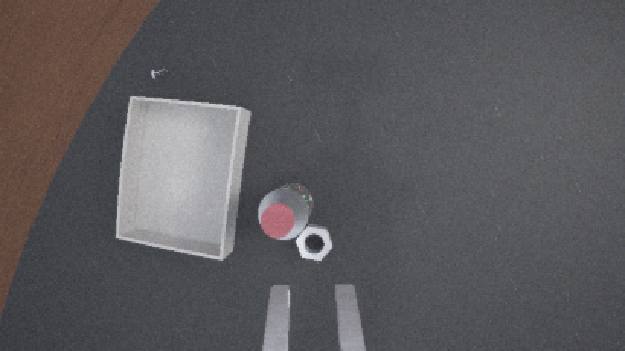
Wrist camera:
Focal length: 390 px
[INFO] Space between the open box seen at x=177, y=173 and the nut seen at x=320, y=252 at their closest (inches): 3.1
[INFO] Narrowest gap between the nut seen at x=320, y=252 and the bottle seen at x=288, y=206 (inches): 0.3
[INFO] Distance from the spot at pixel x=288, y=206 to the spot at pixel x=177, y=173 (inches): 7.9
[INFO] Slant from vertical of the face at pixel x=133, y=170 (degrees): 2
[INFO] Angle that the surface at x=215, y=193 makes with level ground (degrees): 0
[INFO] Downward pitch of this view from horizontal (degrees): 86
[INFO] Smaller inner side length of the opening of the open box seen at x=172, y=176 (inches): 5.4
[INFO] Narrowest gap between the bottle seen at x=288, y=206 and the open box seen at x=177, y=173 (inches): 1.7
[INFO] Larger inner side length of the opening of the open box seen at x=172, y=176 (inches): 6.7
